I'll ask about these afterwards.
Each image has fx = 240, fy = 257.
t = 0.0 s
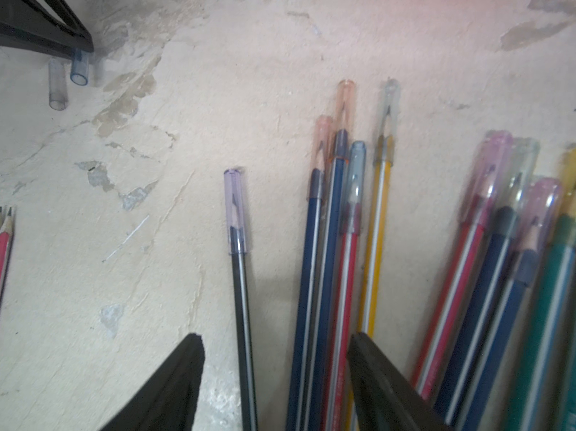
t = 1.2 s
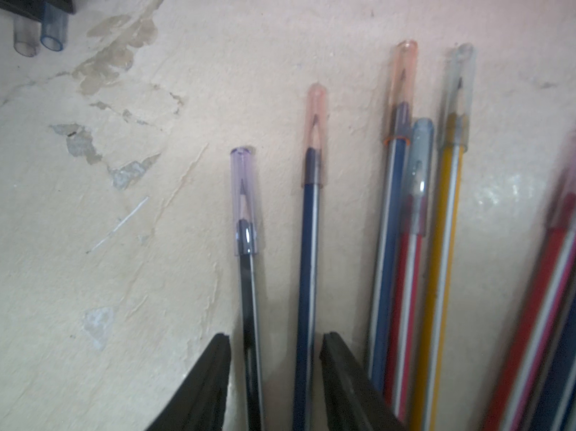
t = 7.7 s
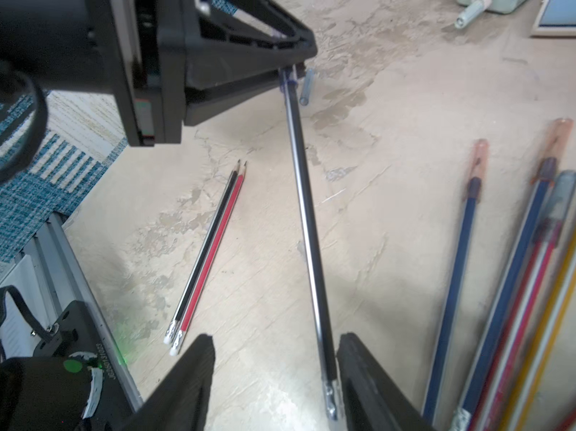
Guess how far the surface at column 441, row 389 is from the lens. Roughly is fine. 14cm.
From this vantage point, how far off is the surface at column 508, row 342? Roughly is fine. 14cm.
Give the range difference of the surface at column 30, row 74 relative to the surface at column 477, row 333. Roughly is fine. -6cm.
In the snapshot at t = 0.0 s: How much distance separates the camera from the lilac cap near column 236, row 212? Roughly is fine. 14cm.
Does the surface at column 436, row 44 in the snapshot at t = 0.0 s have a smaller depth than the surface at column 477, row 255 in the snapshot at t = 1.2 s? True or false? False.
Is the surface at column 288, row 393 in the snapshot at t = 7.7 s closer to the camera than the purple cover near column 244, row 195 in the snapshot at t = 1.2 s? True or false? False.
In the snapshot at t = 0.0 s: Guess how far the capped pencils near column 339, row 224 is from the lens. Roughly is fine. 13cm.
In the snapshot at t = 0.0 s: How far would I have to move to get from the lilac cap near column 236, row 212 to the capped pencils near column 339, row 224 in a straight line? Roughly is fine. 6cm.
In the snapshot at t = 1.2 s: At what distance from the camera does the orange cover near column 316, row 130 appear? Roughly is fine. 12cm.
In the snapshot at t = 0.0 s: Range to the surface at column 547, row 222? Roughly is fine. 12cm.
